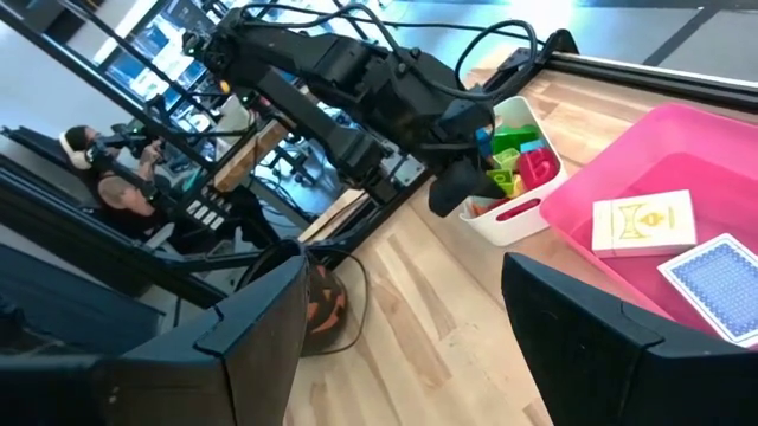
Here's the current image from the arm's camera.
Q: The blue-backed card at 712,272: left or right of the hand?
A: Right
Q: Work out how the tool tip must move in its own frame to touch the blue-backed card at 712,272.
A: 290 mm to the right; 118 mm down; 207 mm forward
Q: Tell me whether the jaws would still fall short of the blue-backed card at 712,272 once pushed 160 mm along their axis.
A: Yes
